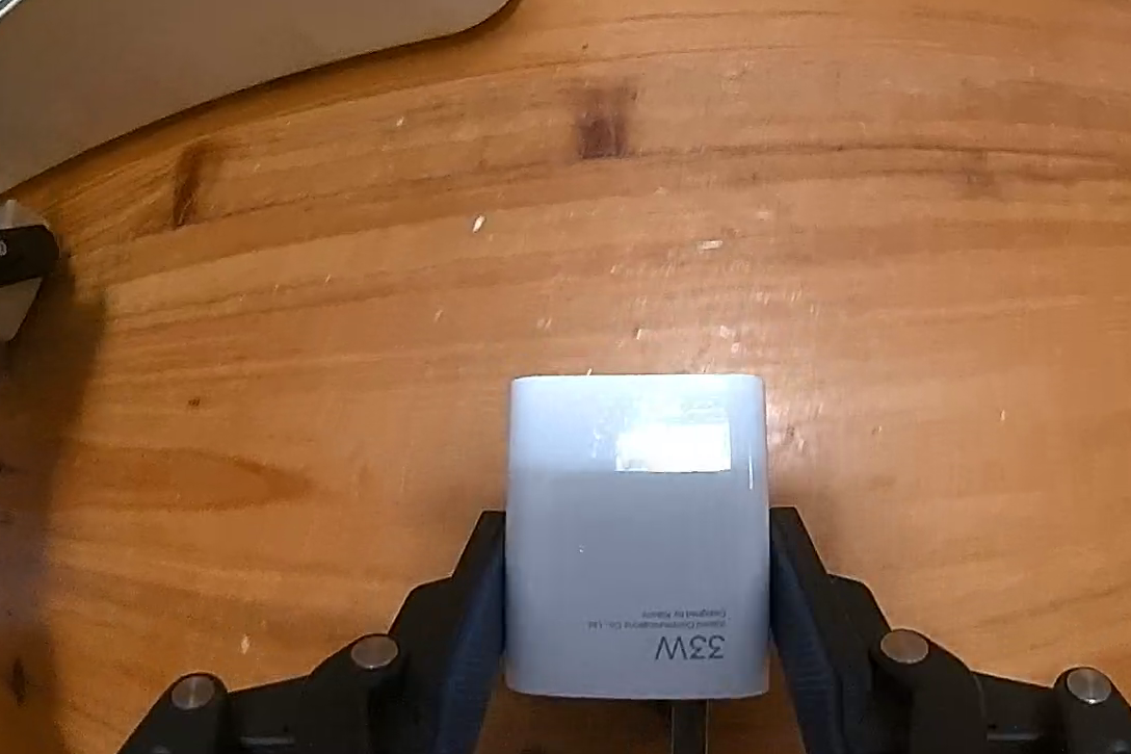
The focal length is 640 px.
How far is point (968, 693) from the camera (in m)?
0.062
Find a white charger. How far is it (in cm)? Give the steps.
Location: (637, 542)
Edge pixels: (505, 569), (770, 569)
Apparent size = 770 - 505 = 265 px
Actual size ≈ 4.1 cm
Distance from the camera = focal length · actual size / apparent size = 640 · 4.1 / 265 = 9.9 cm
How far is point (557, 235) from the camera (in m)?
0.140
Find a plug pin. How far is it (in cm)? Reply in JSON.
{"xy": [689, 734], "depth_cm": 10.2}
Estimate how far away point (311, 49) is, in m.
0.146
